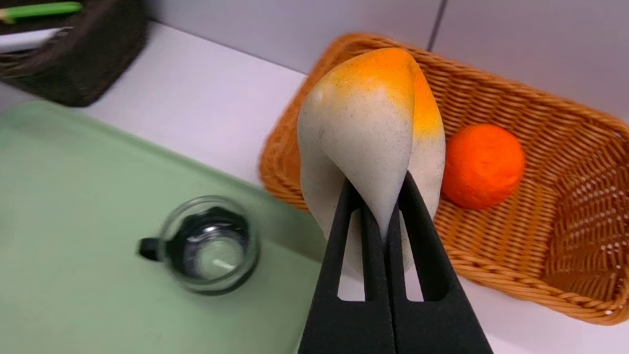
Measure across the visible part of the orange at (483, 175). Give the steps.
Actual size ≈ 7.5 cm
Edges: (479, 209), (490, 124)
Apparent size = √((490 − 479)² + (209 − 124)²) = 86 px
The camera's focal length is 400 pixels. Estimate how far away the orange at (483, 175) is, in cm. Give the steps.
Distance from the camera = focal length × actual size ÷ apparent size = 400 × 7.5 ÷ 86 = 34.9 cm
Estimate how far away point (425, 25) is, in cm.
36.3
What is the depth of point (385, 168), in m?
0.10
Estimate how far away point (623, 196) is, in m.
0.32
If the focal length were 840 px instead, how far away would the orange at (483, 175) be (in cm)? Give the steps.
Distance from the camera = focal length × actual size ÷ apparent size = 840 × 7.5 ÷ 86 = 73.3 cm
